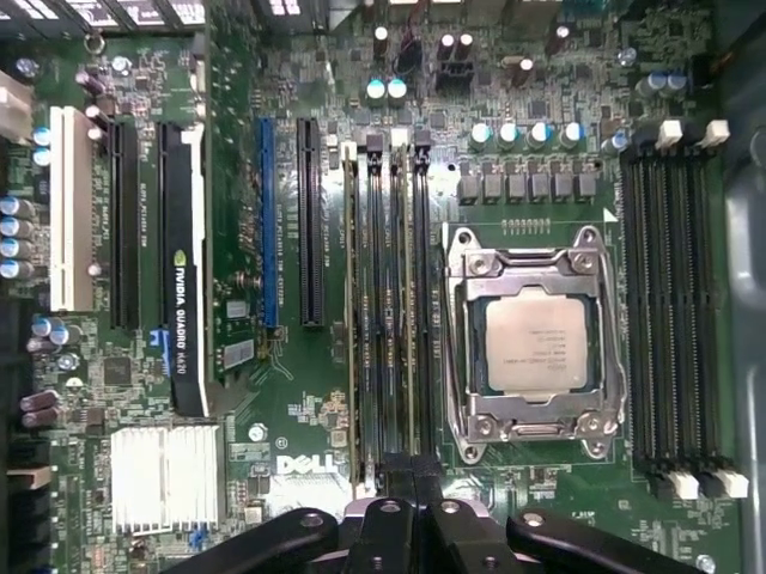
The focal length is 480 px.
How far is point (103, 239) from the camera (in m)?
0.208
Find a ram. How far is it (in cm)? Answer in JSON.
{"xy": [411, 300], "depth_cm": 20.8}
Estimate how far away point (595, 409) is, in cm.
20.3
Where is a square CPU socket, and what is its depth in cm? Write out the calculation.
Pixel: (533, 347)
Edges: (536, 287), (536, 400)
Apparent size = 400 - 287 = 113 px
True size ≈ 4.8 cm
Depth = focal length × true size / apparent size = 480 × 4.8 / 113 = 20.4 cm
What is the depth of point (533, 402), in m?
0.203
